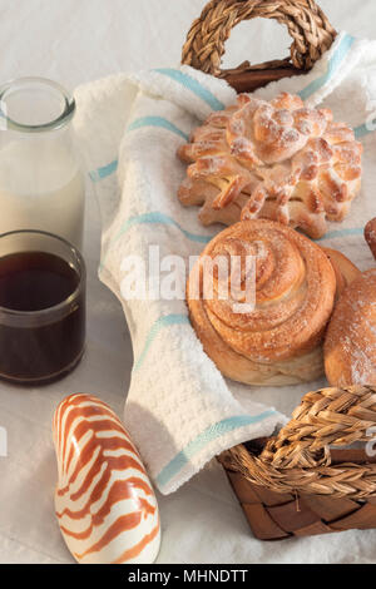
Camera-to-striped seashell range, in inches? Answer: 33.8 inches
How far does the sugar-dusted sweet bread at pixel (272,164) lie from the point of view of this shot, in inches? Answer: 38.0 inches
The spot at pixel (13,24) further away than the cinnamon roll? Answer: Yes
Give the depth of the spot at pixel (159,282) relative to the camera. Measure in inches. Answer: 36.5 inches
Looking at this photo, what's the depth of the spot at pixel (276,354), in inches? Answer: 35.1 inches
